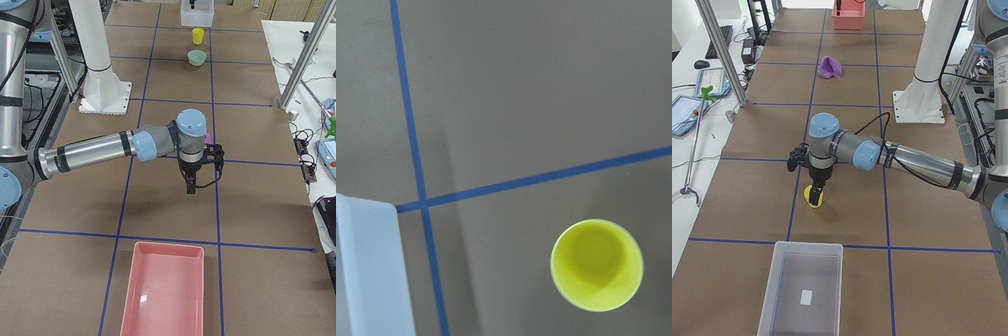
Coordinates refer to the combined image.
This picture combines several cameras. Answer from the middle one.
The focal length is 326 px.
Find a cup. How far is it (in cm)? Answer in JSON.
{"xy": [596, 264], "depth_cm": 34.0}
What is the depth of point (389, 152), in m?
0.389
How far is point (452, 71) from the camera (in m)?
0.384
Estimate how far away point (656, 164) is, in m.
0.343
